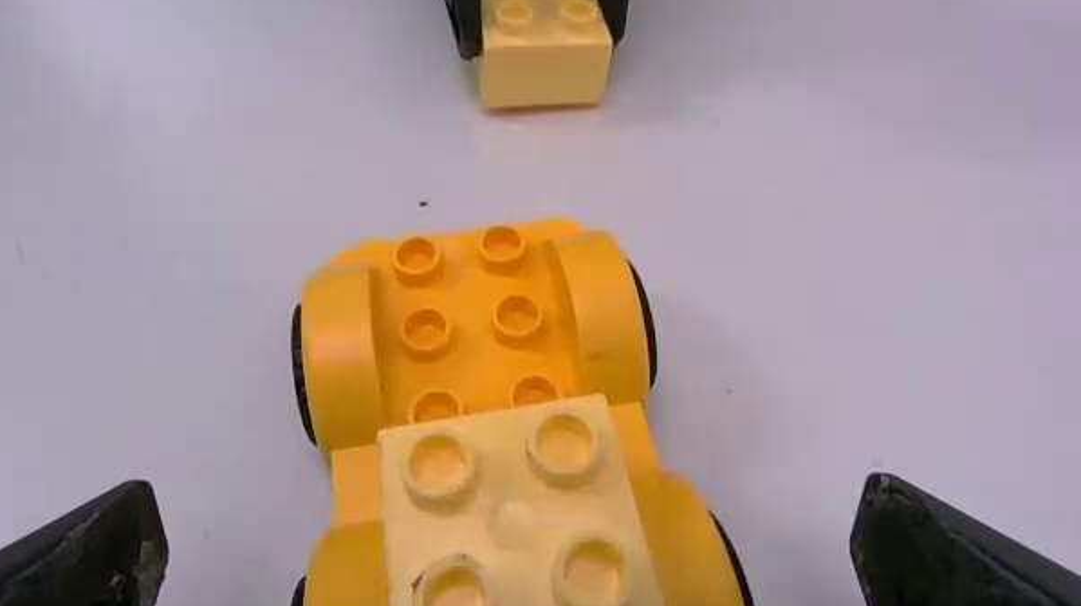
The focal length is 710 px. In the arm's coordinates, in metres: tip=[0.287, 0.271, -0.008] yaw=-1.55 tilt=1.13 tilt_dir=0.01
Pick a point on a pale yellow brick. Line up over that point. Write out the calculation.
Pale yellow brick: at (533, 540)
Where the gripper would land: (510, 518)
Error right in the picture ≈ 0.002 m
Error up in the picture ≈ -0.006 m
Picture right, in the arm's axes = (cos(yaw), sin(yaw)) = (cos(-1.55), sin(-1.55)) = (0.021, -1.000)
Picture up, in the arm's axes = (-sin(yaw), cos(yaw)) = (1.000, 0.021)
Move = error right · picture right + error up · picture up = 0.002 · (0.021, -1.000) + (-0.006) · (1.000, 0.021) = (-0.006, -0.002) m
New position = tip + move = (0.287, 0.271) + (-0.006, -0.002) = (0.281, 0.269) m
Length of the move = √((-0.006)² + (-0.002)²) = 0.006 m
Lined up before the move (within 0.02 m)? 0.006 < 0.02, so yes
